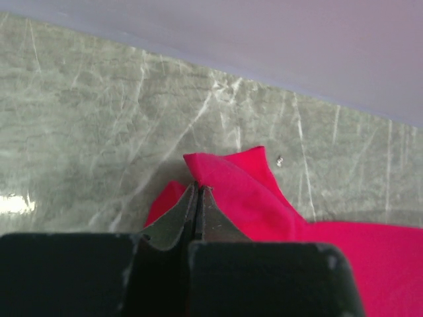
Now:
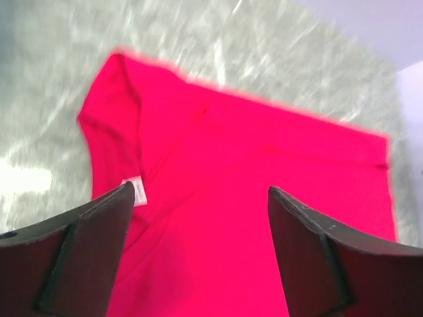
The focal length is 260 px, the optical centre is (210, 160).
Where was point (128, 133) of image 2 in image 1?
out of view
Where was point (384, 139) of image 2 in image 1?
out of view
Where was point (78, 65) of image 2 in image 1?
out of view
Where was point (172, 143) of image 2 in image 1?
out of view
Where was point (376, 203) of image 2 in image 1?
out of view
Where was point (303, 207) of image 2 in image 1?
on the gripper
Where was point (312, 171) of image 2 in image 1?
out of view
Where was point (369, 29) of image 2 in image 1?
out of view
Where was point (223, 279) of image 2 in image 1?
out of view
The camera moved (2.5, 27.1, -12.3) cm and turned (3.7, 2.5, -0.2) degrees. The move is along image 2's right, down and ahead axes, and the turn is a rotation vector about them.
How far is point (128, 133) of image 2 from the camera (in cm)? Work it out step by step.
In image 1: out of view, so can't triangulate
Estimated depth ≈ 28.1 cm
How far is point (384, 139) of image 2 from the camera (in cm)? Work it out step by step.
In image 1: out of view, so can't triangulate
Estimated depth ≈ 61.9 cm
